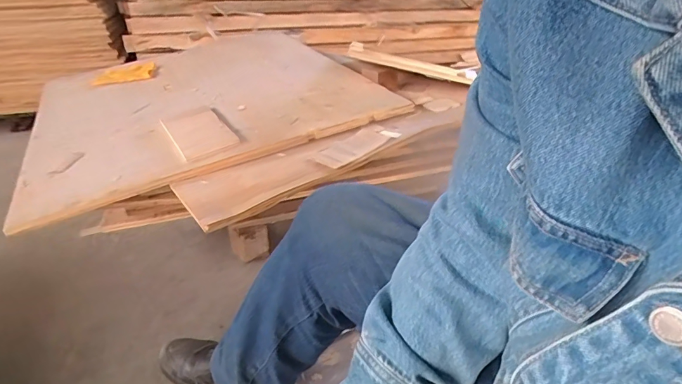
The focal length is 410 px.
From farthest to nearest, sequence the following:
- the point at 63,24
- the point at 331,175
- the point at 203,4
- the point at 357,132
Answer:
the point at 203,4 → the point at 63,24 → the point at 357,132 → the point at 331,175

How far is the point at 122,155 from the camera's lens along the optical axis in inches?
38.78

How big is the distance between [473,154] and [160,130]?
958 mm

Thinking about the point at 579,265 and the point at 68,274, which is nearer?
the point at 579,265

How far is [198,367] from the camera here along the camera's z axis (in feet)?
2.52

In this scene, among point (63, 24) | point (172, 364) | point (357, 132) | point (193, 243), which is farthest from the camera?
point (63, 24)

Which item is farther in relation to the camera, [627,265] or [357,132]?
[357,132]

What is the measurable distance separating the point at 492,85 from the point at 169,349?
2.592 ft

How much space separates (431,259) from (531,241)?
167mm

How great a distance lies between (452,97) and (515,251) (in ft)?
3.72

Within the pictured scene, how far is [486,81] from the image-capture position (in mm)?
306

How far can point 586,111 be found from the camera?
0.19 metres

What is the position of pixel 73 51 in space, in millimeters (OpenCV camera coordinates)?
(-1173, -617, 1793)

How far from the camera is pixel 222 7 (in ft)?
7.13

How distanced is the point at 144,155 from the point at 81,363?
480mm

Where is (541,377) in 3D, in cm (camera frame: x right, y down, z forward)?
(10.3, 9.6, 21.0)

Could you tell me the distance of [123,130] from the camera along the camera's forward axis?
3.605 feet

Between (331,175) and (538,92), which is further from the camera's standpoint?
(331,175)

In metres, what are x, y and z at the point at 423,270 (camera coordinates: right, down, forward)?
(0.078, 0.074, 0.386)

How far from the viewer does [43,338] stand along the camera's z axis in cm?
93.4

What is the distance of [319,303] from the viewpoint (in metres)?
0.56

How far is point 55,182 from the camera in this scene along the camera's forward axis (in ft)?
3.04

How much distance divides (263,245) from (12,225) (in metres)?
0.59
